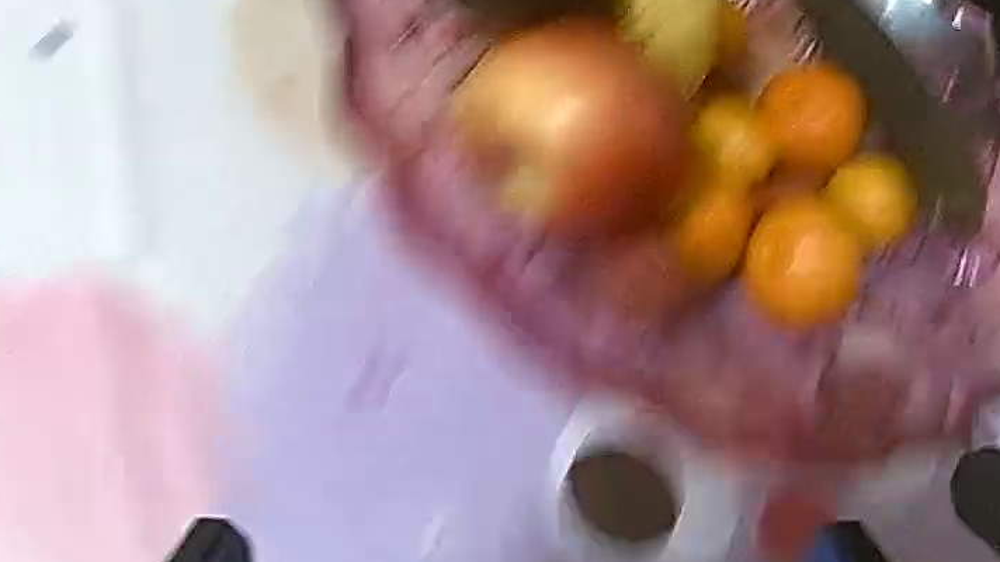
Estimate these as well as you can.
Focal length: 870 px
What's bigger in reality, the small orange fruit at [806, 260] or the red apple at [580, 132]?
The red apple.
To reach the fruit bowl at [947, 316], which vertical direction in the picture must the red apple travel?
Down.
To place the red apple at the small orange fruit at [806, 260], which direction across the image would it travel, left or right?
Right.
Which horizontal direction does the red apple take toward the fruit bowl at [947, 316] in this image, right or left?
Right.
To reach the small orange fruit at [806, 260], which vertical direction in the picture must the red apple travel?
Down.
